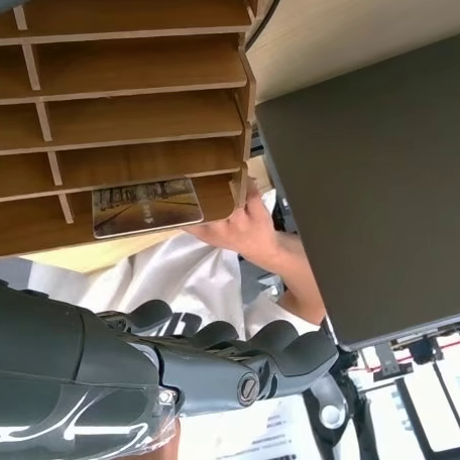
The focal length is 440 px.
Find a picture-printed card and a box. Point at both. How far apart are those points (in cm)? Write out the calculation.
Picture-printed card: at (148, 206), depth ≈ 22.7 cm
Box: at (96, 88), depth ≈ 20.0 cm
Difference across the image ≈ 5.7 cm
Depth difference = 22.7 − 20.0 = 2.7 cm
Total distance = √(difference across the image² + depth difference²) = √(5.7² + 2.7²) = 6.3 cm
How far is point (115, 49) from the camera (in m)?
0.212
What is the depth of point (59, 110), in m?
0.222
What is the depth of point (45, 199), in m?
0.259
